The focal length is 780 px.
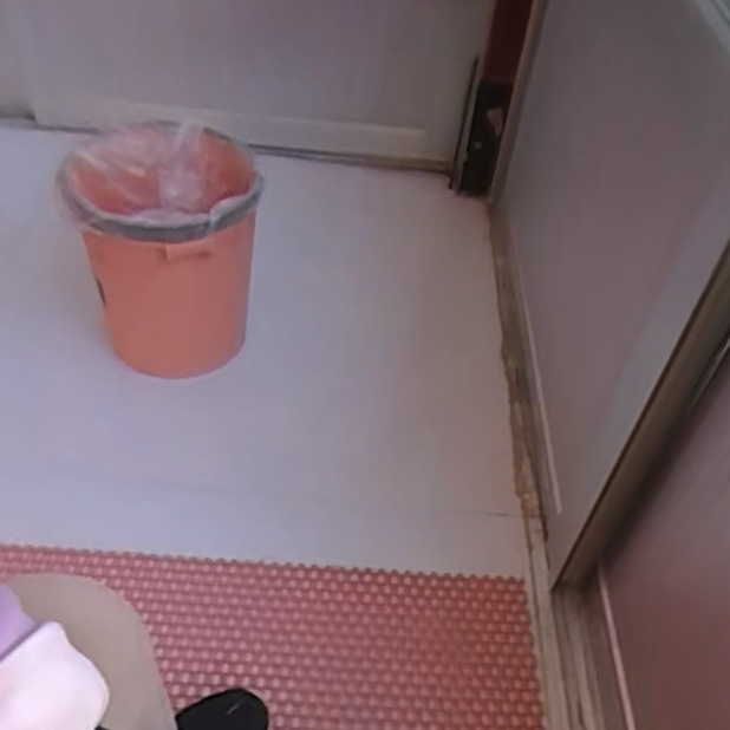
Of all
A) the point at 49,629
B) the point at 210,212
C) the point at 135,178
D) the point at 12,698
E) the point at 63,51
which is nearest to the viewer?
the point at 12,698

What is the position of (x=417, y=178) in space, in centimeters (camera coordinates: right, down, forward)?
(8.8, -31.1, 129.9)

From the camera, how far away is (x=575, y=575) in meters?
0.893

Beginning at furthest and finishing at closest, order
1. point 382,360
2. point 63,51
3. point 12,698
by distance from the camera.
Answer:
point 382,360, point 63,51, point 12,698

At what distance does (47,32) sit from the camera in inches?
46.23

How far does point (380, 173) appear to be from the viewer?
1.265m

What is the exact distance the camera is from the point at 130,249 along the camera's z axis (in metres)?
0.841

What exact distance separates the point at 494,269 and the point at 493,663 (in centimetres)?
72.4

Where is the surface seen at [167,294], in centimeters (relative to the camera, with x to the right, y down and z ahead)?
(-23.0, -8.2, 90.5)

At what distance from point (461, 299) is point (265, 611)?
0.749 m

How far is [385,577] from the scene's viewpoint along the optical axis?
0.889 m

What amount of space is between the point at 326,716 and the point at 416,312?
868 millimetres

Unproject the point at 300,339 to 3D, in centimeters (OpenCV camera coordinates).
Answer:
(-14.0, -5.5, 168.7)

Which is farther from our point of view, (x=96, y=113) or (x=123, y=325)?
(x=96, y=113)

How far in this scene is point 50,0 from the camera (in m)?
1.135

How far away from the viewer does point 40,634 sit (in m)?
0.315

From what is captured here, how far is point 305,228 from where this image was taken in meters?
1.445

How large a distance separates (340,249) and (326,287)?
0.121 meters

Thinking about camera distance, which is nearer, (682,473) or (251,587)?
(682,473)

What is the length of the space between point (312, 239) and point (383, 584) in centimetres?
77.4

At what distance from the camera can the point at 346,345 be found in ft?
5.447

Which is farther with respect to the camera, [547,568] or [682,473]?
[547,568]

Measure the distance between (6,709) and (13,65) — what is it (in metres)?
1.227
